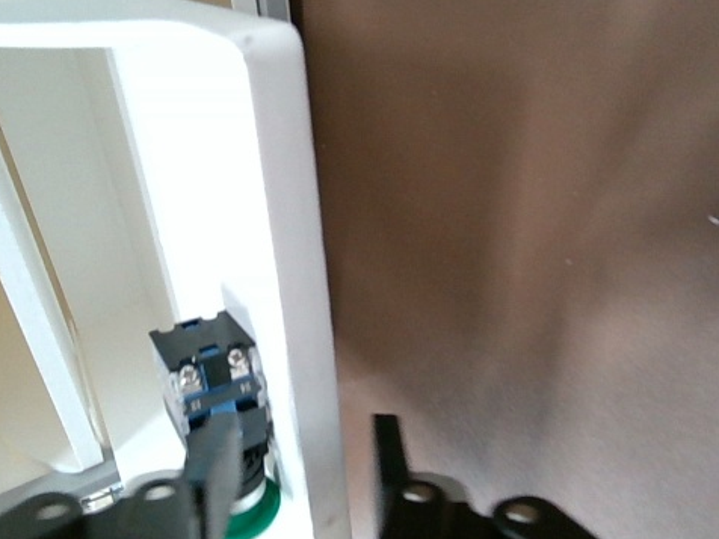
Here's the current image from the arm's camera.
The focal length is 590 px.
which of the button located at [210, 384] and pixel [627, 233] does the camera see from farther away
a. the button located at [210, 384] b. pixel [627, 233]
Answer: a
How far is pixel [573, 405] from the button located at [210, 384]?
a. 0.182m b. 0.278m c. 0.119m
Answer: c
Is pixel [597, 456] nearer to the point the photo was taken from than the drawer wall located at [289, 255]?
a. Yes b. No
Answer: b
